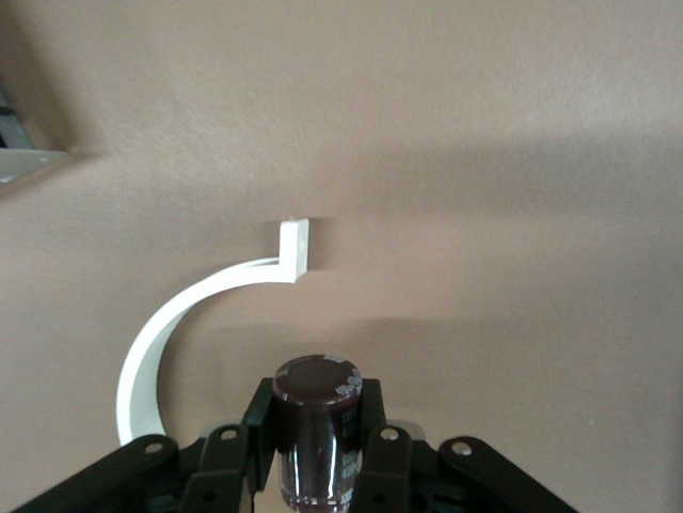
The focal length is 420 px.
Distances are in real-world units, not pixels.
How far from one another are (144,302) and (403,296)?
0.425 ft

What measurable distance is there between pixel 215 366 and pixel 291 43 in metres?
0.16

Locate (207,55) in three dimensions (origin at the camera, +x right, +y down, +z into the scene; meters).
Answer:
(-0.060, -0.090, 0.179)

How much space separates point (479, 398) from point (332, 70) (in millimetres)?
170

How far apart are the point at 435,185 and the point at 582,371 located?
11.6cm

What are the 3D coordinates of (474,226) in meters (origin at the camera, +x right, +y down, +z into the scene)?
(0.059, -0.016, 0.188)

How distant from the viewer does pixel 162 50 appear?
0.18 m

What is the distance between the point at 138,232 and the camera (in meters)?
0.20

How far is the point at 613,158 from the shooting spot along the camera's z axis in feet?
0.58

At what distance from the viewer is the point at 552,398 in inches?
8.04

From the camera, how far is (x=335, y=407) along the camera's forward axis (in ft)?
0.44

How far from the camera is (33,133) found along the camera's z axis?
7.53 inches

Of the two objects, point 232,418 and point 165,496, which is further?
point 232,418

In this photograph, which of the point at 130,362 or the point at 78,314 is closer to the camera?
the point at 130,362

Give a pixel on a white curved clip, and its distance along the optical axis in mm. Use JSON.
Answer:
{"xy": [159, 327], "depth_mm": 183}

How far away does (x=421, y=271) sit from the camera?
194 millimetres

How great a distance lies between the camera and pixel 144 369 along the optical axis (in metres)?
0.20

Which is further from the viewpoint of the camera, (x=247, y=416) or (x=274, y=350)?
(x=274, y=350)

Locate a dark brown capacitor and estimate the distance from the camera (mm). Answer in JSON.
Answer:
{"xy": [317, 422], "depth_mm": 133}
